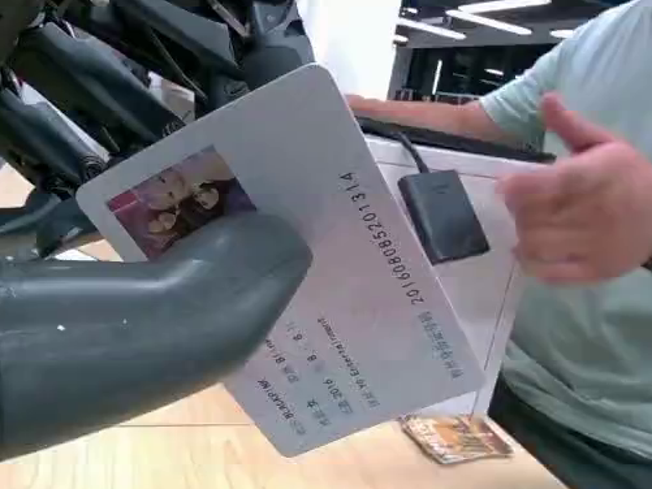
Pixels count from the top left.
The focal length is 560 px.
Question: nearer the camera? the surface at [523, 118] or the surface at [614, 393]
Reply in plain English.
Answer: From the camera's viewpoint, the closer of the surface at [523, 118] and the surface at [614, 393] is the surface at [614, 393].

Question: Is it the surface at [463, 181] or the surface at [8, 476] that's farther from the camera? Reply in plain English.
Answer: Out of the surface at [463, 181] and the surface at [8, 476], the one further from the camera is the surface at [463, 181].

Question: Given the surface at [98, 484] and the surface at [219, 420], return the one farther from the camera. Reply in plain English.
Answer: Comparing the surface at [219, 420] and the surface at [98, 484], the more distant object is the surface at [219, 420].

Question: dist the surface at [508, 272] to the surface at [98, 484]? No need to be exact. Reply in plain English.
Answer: The distance from the surface at [508, 272] to the surface at [98, 484] is 0.37 m.

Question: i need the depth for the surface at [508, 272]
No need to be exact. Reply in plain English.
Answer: The range from the camera to the surface at [508, 272] is 0.51 m.

